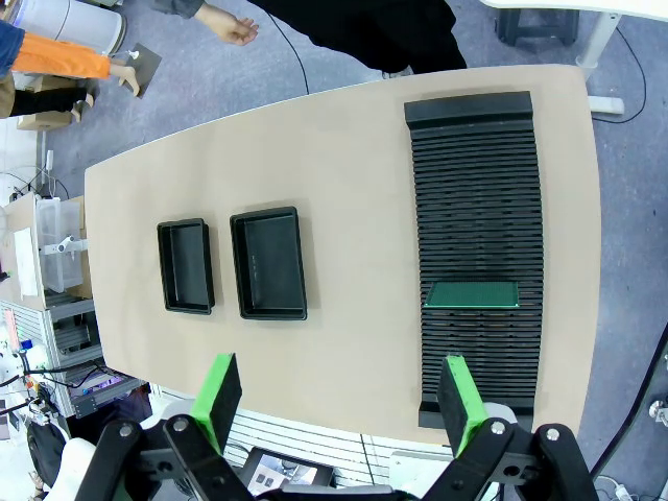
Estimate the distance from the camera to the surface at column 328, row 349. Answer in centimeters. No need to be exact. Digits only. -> 64
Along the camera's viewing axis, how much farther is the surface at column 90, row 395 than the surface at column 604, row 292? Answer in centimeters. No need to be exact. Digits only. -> 54
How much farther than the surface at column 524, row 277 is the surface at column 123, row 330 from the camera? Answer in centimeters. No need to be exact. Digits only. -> 42
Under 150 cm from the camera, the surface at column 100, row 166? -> Yes.
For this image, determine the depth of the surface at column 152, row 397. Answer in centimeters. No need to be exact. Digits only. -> 107
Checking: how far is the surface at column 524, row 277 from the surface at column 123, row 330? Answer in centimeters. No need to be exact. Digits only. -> 95
